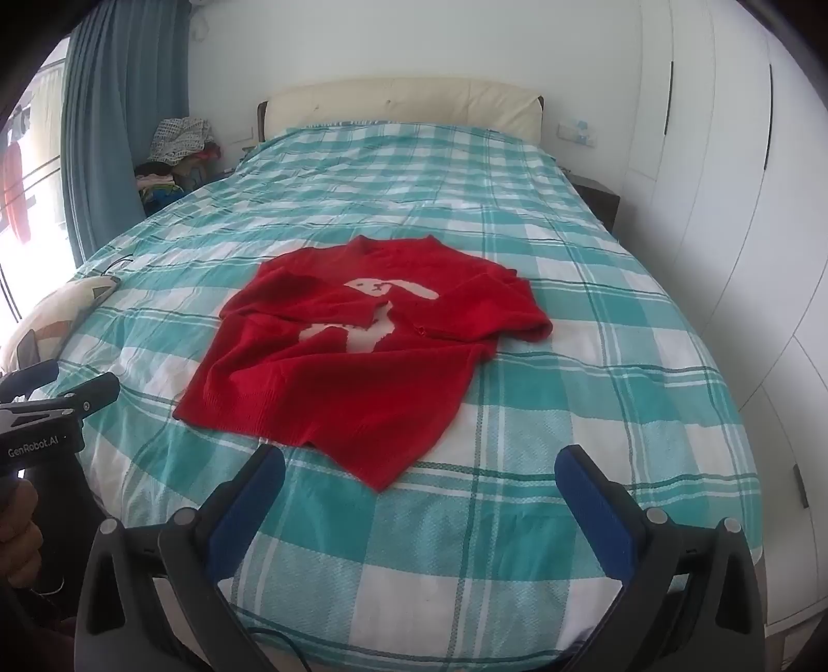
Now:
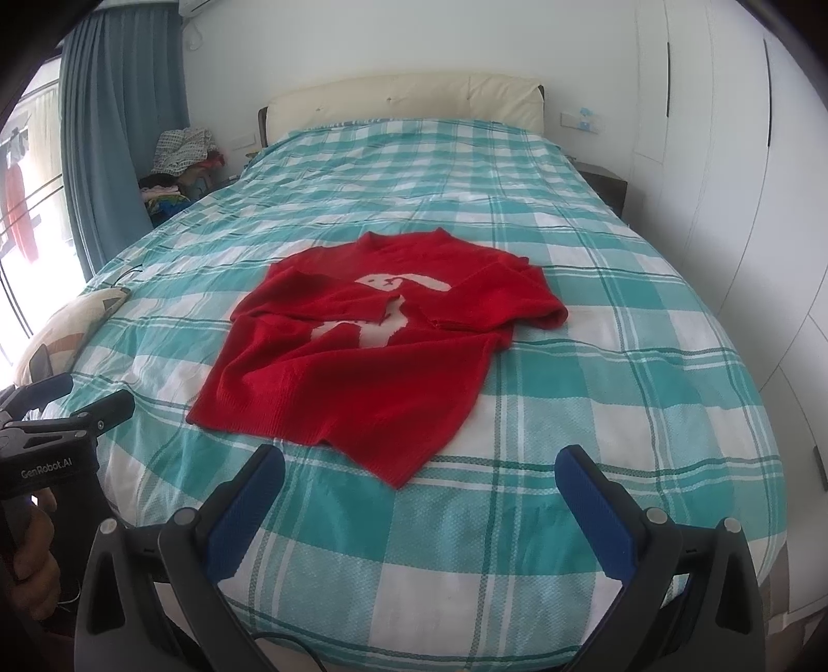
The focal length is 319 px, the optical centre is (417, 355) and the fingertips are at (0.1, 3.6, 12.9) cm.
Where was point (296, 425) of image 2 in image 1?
[282, 426]
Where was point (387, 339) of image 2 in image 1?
[374, 345]
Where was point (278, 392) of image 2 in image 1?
[265, 393]
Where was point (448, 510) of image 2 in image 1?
[428, 515]
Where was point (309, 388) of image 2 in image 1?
[296, 390]
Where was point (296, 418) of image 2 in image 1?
[282, 419]
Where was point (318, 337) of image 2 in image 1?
[306, 340]
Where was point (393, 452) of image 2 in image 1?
[376, 457]
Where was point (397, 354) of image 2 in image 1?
[383, 360]
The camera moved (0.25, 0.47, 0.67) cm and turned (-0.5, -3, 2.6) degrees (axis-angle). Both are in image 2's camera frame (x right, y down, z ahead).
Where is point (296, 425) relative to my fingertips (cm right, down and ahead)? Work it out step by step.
In image 1: (282, 426)
Lens distortion: small
Without the rotation = (282, 426) rotated by (0.5, 3, -2.6) degrees = (305, 427)
Parallax in x = 305 − 296 = 9 px, too small to triangulate
Depth by eye ≈ 27.9 cm
Right of the camera ≈ -11.3 cm
Down from the camera ≈ 6.5 cm
Offset = (right, down, depth) − fingertips = (-11.3, 6.5, 27.9) − (0.1, 3.6, 12.9) = (-11.4, 2.9, 15.0) cm
Between the fingers? no
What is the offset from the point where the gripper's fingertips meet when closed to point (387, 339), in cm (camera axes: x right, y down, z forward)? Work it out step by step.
In image 1: (374, 345)
Lens distortion: small
Without the rotation = (374, 345) rotated by (0.5, 3, -2.6) degrees = (390, 344)
Parallax in y = 344 − 339 = 5 px, too small to triangulate
Depth by eye ≈ 35.3 cm
Right of the camera = (x − centre x) × depth ÷ focal length = (387 − 417) × 35.3 ÷ 319 = -3.3 cm
Down from the camera = (y − centre y) × depth ÷ focal length = (339 − 355) × 35.3 ÷ 319 = -1.8 cm
Offset = (right, down, depth) − fingertips = (-3.3, -1.8, 35.3) − (0.1, 3.6, 12.9) = (-3.4, -5.4, 22.4) cm
Between the fingers? no
